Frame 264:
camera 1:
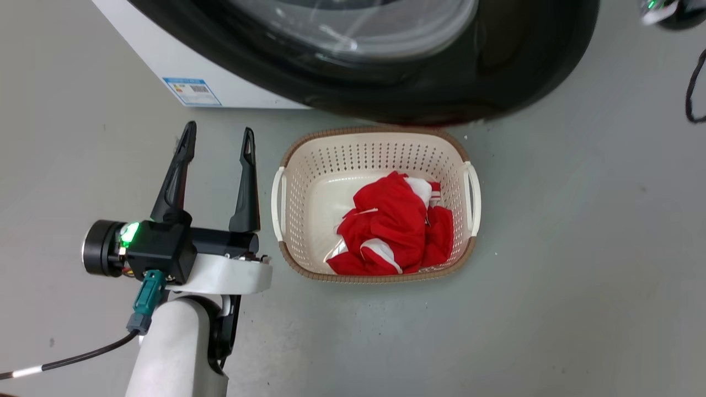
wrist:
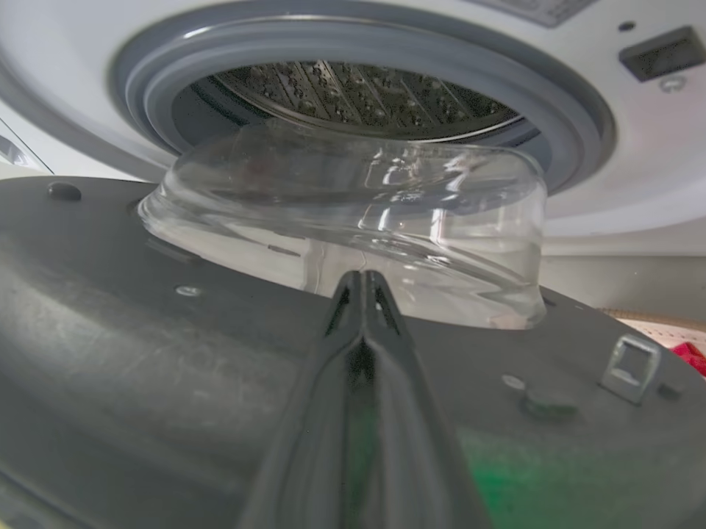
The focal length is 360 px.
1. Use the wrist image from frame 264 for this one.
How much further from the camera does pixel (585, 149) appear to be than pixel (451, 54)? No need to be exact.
6 cm.
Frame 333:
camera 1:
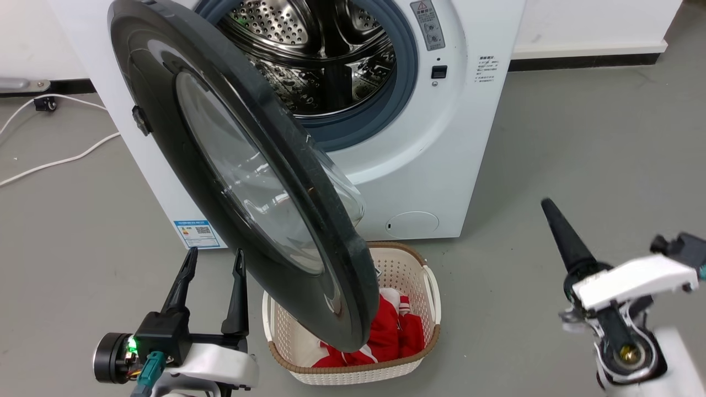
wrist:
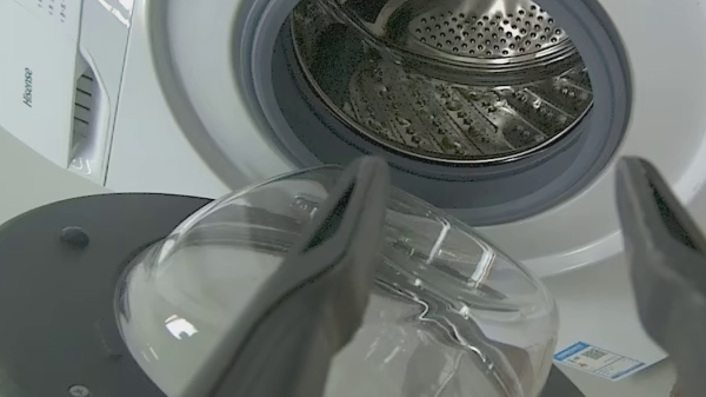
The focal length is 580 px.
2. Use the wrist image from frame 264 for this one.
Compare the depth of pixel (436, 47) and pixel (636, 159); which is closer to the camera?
Pixel (436, 47).
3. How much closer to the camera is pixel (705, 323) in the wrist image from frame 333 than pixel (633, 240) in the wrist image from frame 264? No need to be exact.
28 cm.
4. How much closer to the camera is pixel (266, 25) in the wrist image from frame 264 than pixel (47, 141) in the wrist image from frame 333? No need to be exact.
52 cm.
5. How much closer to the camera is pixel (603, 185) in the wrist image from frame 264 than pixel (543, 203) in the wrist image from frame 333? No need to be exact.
32 cm.
